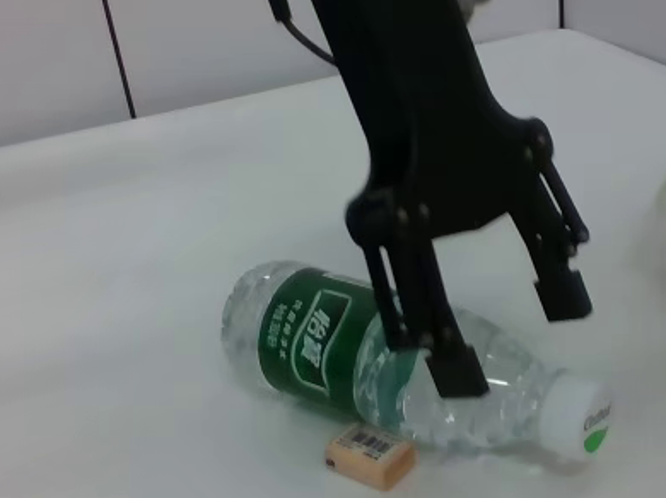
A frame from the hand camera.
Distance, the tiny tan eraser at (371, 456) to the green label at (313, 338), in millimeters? about 56 mm
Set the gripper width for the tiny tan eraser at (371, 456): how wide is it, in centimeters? about 2 cm
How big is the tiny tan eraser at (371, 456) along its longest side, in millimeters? about 34 mm
